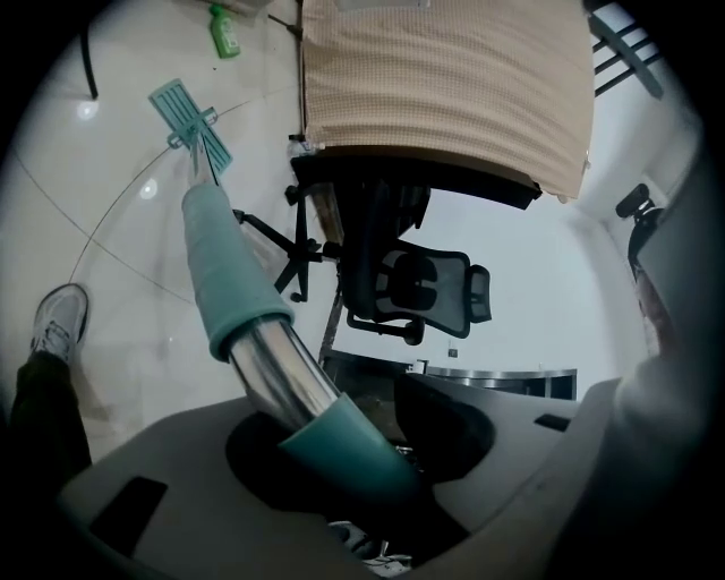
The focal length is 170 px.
Input: Range to the point at [460, 216]?
Output: Measured from the camera, the point at [460, 216] is 2.05 meters away.
Input: So how far away from us is the point at [301, 224] in this picture?
Output: The point at [301, 224] has a depth from the camera of 0.77 meters.
Input: Is the separation between the point at [273, 278] and the camera under 0.4 meters? Answer yes or no.
Output: no
Input: From this vantage point, how far off is the point at [363, 354]?
Output: Measured from the camera, the point at [363, 354] is 1.60 meters away.
Input: Work out how far the point at [508, 218] is from the camera's viewpoint.
Output: Seen from the camera, the point at [508, 218] lies at a depth of 1.99 meters.
